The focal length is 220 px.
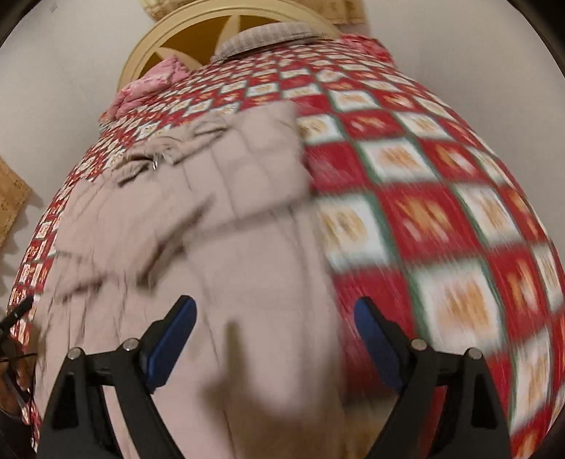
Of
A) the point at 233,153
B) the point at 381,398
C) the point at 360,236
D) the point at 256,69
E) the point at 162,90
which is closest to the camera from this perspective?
the point at 381,398

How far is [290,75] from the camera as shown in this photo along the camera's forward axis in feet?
1.75

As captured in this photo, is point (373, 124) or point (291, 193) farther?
point (373, 124)

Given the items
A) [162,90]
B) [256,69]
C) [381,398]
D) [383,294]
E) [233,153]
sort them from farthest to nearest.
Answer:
[162,90] > [256,69] > [233,153] > [383,294] > [381,398]

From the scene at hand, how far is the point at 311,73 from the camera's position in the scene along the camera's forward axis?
0.51m

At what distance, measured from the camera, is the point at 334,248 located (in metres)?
0.18

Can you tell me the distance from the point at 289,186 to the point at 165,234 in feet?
0.40

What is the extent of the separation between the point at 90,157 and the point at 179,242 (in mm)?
1002

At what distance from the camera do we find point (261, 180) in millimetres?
212

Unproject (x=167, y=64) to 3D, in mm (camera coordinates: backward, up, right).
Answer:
(-1063, 1152, -767)

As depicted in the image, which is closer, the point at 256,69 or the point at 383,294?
the point at 383,294

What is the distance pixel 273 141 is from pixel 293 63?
613 mm

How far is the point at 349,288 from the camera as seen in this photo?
158mm

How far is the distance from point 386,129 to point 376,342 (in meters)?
0.30

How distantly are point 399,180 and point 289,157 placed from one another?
12.3 centimetres

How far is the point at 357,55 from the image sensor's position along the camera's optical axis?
0.64 metres

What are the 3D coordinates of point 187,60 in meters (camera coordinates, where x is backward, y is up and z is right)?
(-1.184, 1.264, -0.682)

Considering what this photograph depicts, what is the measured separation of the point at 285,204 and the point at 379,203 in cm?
9.1

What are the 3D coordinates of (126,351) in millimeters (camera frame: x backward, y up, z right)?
(-58, -44, -57)

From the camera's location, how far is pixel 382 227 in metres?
0.18

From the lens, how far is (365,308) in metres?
0.10

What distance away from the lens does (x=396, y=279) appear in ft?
0.50

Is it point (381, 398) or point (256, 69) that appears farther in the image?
point (256, 69)
